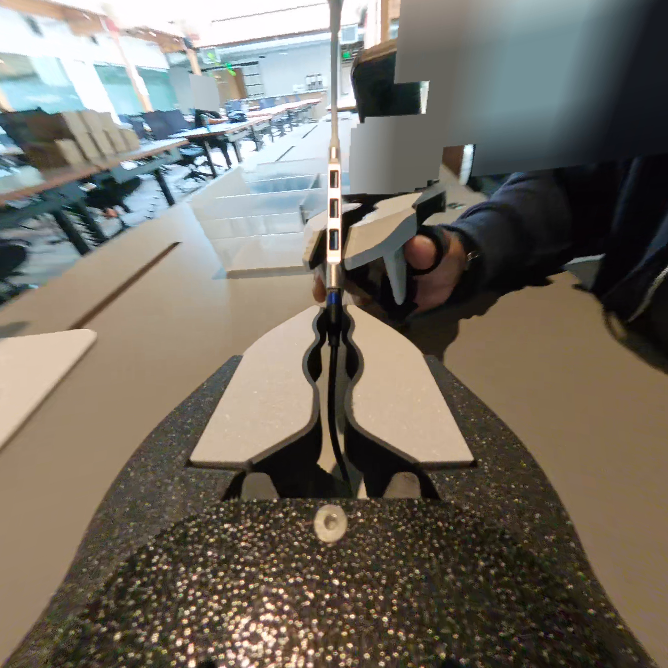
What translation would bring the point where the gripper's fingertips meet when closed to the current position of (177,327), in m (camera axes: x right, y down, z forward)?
(-0.180, 0.004, 0.180)

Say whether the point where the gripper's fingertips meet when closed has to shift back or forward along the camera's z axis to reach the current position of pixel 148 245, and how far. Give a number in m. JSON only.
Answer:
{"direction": "forward", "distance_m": 0.395}

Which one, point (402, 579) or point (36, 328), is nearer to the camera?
point (402, 579)

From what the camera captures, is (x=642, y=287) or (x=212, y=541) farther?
(x=642, y=287)

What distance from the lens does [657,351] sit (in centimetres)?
22.7

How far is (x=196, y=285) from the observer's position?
39.4cm

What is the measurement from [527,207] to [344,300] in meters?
0.21

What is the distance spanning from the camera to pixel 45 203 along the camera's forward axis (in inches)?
58.02

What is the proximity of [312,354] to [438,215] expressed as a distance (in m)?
0.50

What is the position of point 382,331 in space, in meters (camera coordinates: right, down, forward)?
(0.018, -0.001, 0.106)

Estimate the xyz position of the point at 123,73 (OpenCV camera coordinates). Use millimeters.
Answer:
(-3699, -4580, 4929)

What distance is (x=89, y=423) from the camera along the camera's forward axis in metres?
0.23

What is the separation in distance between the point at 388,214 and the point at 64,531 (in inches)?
10.55

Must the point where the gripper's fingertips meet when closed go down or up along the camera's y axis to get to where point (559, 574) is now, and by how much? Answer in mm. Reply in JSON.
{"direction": "down", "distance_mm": 51}

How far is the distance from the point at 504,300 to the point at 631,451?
164 mm

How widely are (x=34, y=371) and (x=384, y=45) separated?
413 millimetres

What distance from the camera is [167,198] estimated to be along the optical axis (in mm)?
2854

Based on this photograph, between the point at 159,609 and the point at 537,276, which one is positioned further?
the point at 537,276

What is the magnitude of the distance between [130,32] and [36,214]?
5920 mm

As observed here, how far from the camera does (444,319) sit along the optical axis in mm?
285

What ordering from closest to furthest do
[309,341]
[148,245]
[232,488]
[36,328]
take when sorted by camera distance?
[232,488]
[309,341]
[36,328]
[148,245]

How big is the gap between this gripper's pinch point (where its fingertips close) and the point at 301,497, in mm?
117

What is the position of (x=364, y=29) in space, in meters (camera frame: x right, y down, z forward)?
(0.546, -5.396, 4.970)

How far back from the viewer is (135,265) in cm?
47.0

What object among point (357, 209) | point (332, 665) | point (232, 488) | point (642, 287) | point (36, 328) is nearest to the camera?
point (332, 665)

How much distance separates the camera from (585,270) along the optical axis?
317mm

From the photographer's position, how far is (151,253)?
1.653ft
